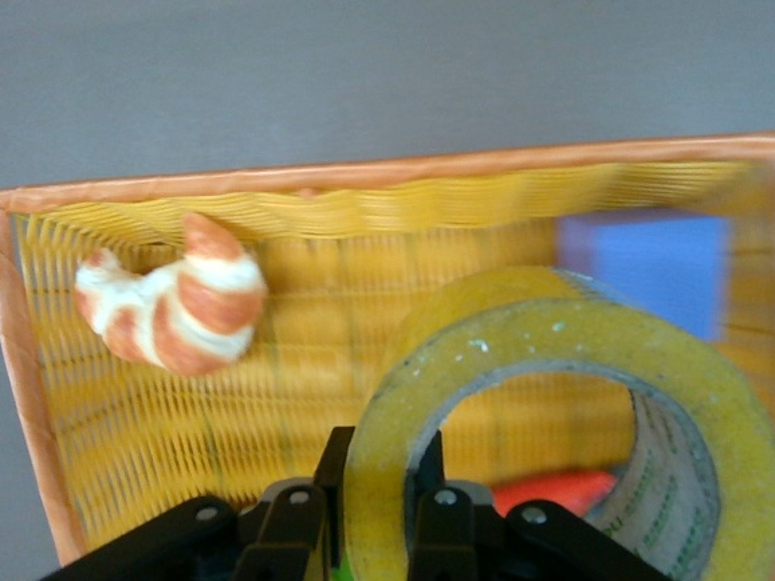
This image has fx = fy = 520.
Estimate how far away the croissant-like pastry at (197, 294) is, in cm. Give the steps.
Physical size ~ 9.6 cm
Edges: (97, 333), (260, 270)
Apparent size = sqrt((260 - 97)**2 + (333 - 270)**2) = 175 px
Depth = focal length * physical size / apparent size = 520 * 9.6 / 175 = 28.5 cm
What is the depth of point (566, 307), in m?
0.119
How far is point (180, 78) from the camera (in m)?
0.299
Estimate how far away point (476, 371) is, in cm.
12.2
